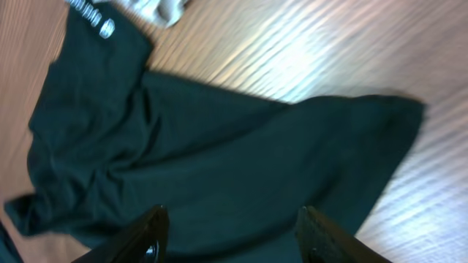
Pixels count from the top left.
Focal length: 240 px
Query: If the hand keeps moving straight where it points, how far until the fingertips are level with the dark cloth @ <151, 139>? Give it in mm. Digits only.
Result: 232
Query: Please state the horizontal and vertical adjustment that aligns the gripper's axis with the small white logo @ <107, 28>. Give it in mm. Digits only. Count right and down as positive.
Result: -173, -64
Query: Is the dark cloth @ <151, 139> right of the gripper or left of it?
Result: left
Query: Report the depth value at the small white logo @ <107, 28>. Give it in mm. Digits only.
Result: 325
